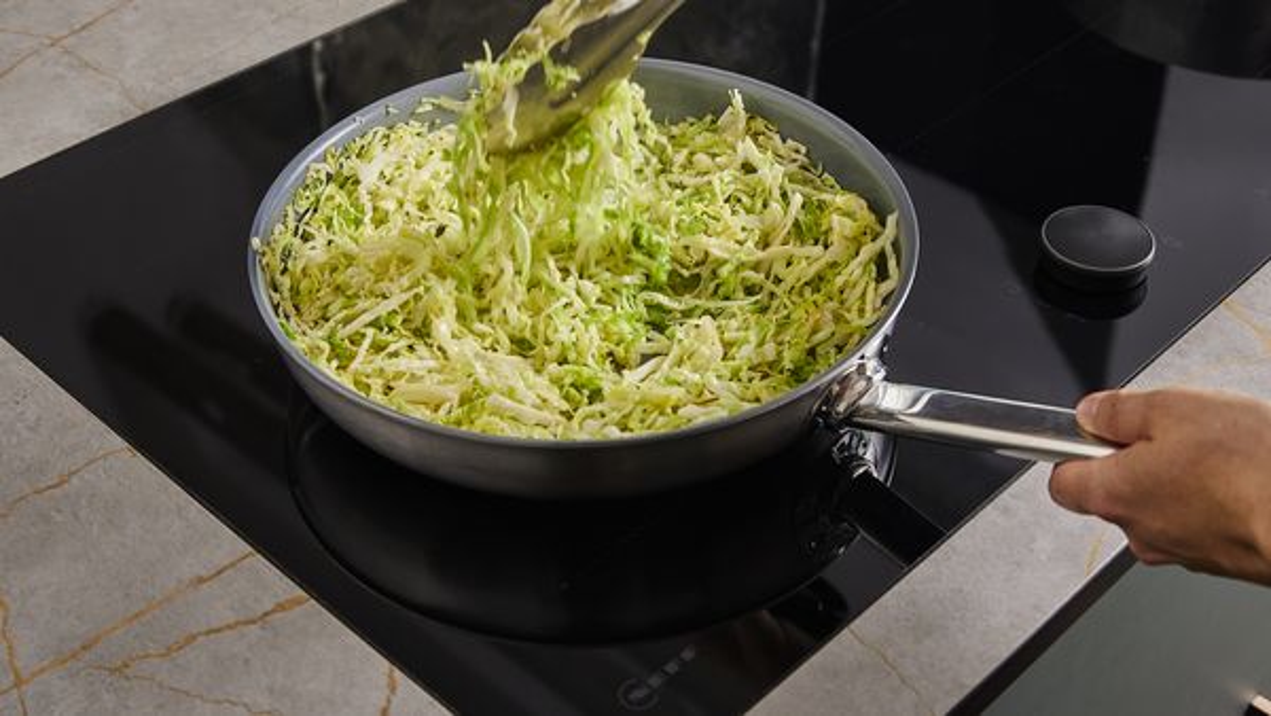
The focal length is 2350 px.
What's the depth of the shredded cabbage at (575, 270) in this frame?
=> 40.3 in
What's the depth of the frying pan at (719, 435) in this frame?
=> 34.9 in
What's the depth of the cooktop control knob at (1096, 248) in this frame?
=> 42.4 in
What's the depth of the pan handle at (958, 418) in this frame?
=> 35.6 in
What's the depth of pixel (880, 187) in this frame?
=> 40.5 in
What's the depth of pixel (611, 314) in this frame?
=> 39.1 in
